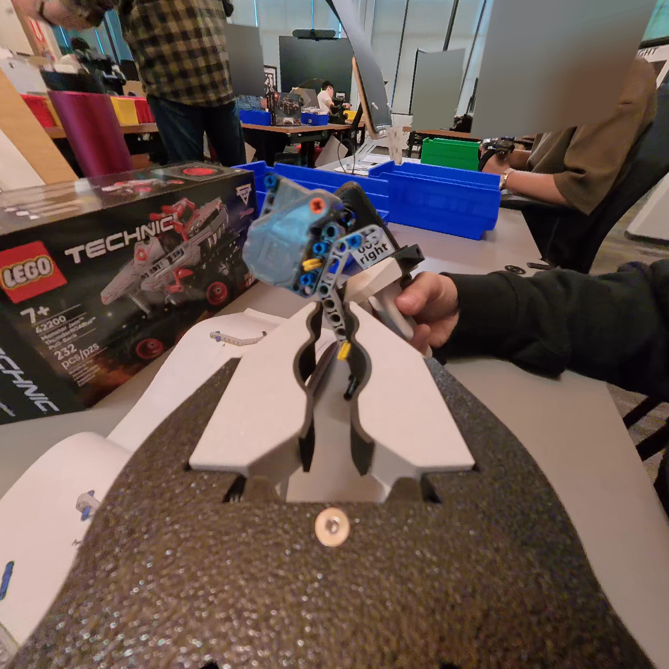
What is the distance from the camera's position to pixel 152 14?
1128mm

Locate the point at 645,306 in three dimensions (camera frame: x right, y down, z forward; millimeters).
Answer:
(292, -26, 263)

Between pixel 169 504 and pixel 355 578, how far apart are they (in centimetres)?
3.9

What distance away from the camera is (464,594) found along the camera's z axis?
43 millimetres

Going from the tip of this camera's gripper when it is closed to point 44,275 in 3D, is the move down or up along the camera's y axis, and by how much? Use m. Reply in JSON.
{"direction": "up", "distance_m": 0.023}

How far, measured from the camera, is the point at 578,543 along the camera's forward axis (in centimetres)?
5.2

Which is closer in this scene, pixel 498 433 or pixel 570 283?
pixel 498 433

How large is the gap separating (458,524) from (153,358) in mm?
303

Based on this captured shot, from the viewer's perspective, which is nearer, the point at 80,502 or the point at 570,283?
the point at 80,502

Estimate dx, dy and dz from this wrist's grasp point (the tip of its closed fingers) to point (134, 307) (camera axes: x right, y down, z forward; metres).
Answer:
(-0.172, -0.009, 0.089)

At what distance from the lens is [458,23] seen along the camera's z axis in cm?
441.3

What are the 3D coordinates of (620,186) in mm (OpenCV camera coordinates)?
(861, -446, 845)

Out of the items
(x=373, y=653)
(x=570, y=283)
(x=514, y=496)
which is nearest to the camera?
(x=373, y=653)

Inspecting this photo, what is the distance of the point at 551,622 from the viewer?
0.131ft

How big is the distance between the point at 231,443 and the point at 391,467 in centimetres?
3.9

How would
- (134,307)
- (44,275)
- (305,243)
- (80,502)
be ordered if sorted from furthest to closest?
(134,307) → (44,275) → (80,502) → (305,243)

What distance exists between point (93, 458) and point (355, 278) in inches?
7.85

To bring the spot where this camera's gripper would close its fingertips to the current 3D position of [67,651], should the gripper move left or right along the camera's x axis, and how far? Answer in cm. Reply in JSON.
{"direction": "left", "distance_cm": 3.7}

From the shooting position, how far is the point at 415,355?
9.8 cm

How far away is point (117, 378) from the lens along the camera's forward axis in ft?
0.81

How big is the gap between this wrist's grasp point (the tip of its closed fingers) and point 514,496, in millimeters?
112

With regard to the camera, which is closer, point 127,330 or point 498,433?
point 498,433

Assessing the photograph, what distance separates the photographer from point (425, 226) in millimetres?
646

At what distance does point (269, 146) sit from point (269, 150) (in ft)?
0.14

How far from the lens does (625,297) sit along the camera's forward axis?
0.27 meters

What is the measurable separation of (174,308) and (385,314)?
21.4 cm

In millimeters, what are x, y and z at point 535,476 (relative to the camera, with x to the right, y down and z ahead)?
(44, 31, 62)
